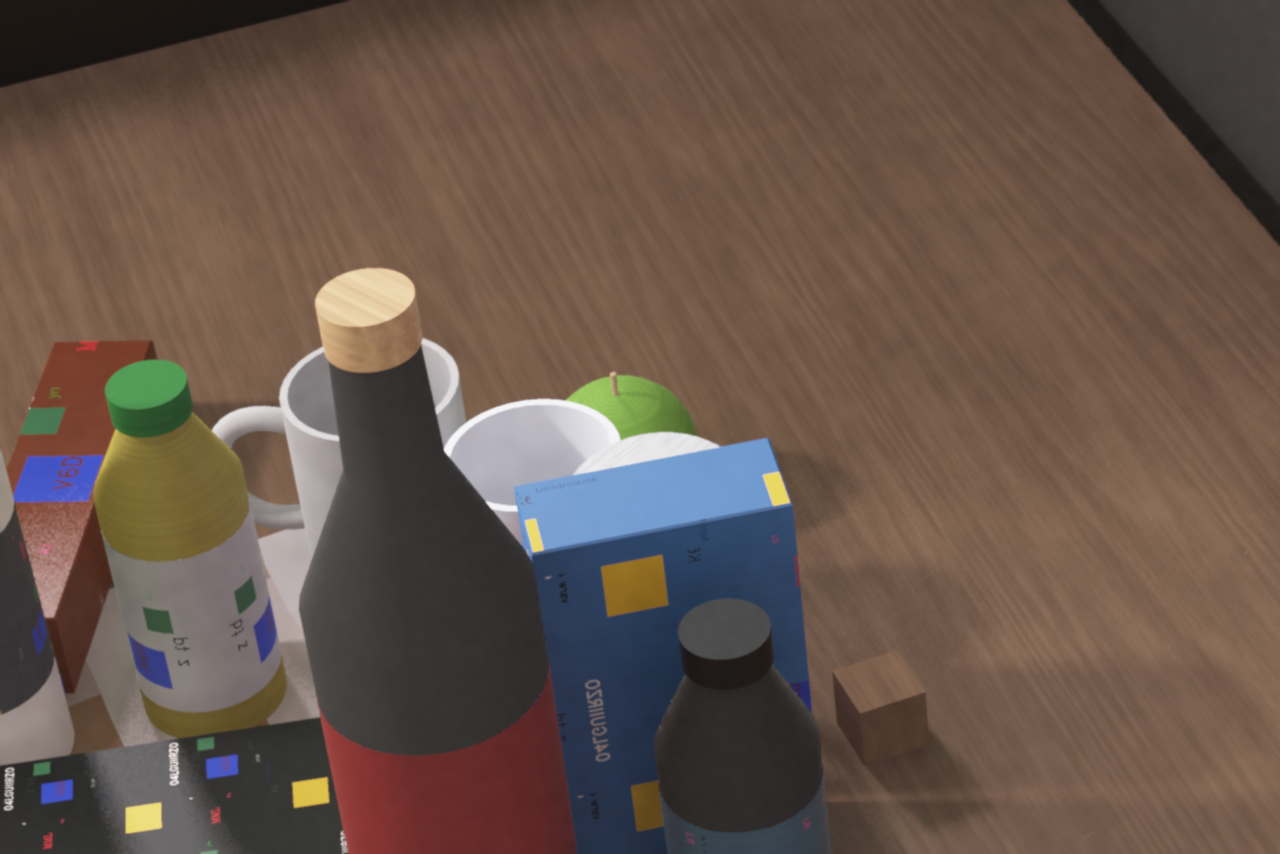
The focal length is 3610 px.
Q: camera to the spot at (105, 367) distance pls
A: 1.52m
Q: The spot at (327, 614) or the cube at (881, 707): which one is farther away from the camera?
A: the cube at (881, 707)
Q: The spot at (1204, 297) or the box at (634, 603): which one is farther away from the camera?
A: the spot at (1204, 297)
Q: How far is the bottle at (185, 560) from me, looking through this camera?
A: 1.33m
